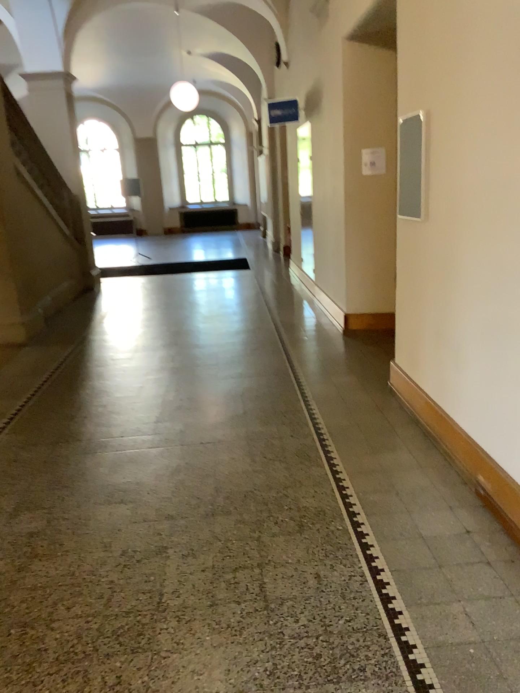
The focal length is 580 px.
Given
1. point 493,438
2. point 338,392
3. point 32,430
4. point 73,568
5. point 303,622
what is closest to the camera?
point 303,622

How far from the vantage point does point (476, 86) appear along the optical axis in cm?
251

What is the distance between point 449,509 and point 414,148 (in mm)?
2028

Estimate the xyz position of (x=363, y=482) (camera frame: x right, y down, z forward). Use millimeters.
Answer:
(535, 735, 2959)

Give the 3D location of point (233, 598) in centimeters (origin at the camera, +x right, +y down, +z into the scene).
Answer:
(-10, 98, 217)

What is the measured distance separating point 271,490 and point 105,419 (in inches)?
60.0

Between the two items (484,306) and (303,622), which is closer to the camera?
(303,622)

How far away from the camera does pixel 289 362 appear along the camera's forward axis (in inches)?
194

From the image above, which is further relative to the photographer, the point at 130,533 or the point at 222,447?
the point at 222,447

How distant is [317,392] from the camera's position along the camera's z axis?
13.9 feet

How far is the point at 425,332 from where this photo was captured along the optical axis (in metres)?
3.48

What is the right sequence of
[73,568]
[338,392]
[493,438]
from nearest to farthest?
[73,568]
[493,438]
[338,392]

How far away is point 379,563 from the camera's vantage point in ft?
7.60

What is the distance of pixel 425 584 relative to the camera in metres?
2.18

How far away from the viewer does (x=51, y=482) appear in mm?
3143

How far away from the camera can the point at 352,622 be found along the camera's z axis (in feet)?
6.59

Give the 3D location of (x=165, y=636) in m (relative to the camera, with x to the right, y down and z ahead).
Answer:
(-0.33, 1.04, 2.01)

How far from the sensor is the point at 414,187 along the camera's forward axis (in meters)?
3.39

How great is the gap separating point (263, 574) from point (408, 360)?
190cm

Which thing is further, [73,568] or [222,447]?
[222,447]

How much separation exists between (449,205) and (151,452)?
7.10 ft

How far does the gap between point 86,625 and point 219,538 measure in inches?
26.3

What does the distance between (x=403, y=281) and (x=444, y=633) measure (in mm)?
2204
